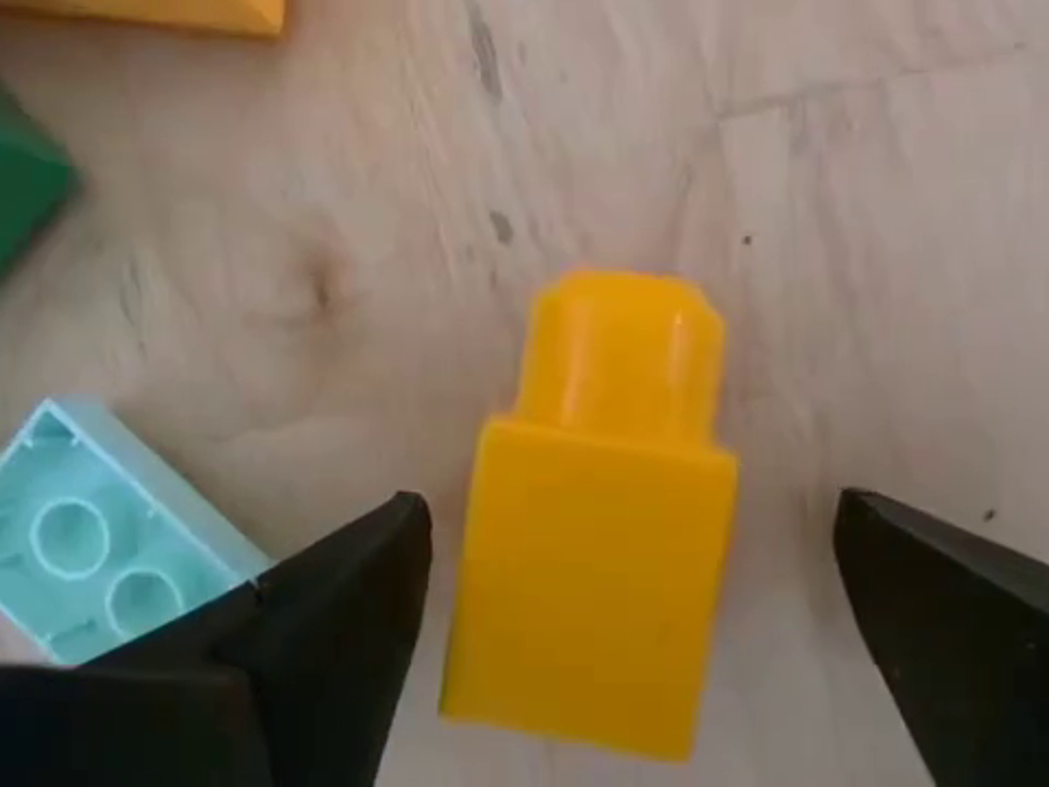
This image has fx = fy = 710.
- the pale teal block at <79, 538> / the small yellow block at <599, 547> distance (centimeters): 9.1
